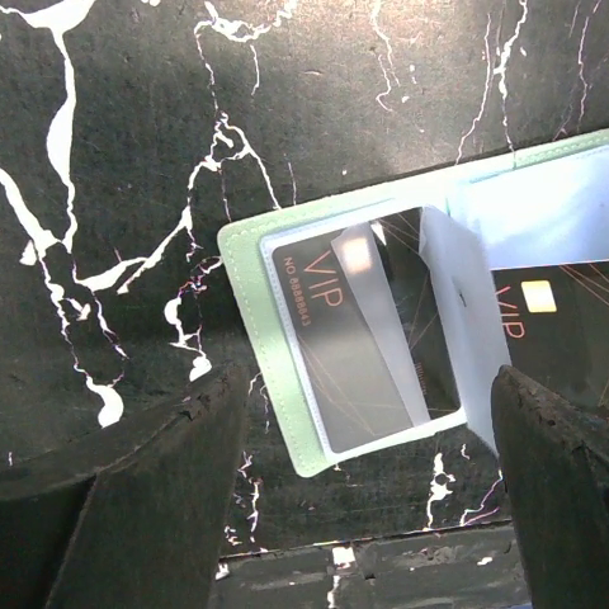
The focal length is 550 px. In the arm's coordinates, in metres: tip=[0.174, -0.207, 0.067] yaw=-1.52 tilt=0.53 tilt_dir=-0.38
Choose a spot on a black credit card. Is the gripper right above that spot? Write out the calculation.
Black credit card: at (574, 326)
Where the gripper would land: (336, 309)
Offset right in the picture ≈ 0.062 m
Offset up in the picture ≈ 0.009 m (as if seen from straight overhead; perspective puts the point's pixel below the landing spot)
Picture right, in the arm's axes = (cos(yaw), sin(yaw)) = (cos(-1.52), sin(-1.52)) = (0.051, -0.999)
Picture up, in the arm's axes = (-sin(yaw), cos(yaw)) = (0.999, 0.051)
Move = offset right × picture right + offset up × picture up = 0.062 × (0.051, -0.999) + 0.009 × (0.999, 0.051) = (0.012, -0.061) m
New position = tip + move = (0.174, -0.207) + (0.012, -0.061) = (0.186, -0.268) m
Length of the move = √(0.012² + (-0.061)²) = 0.062 m
Lined up (within 0.02 m)? 0.062 ≥ 0.02, so no
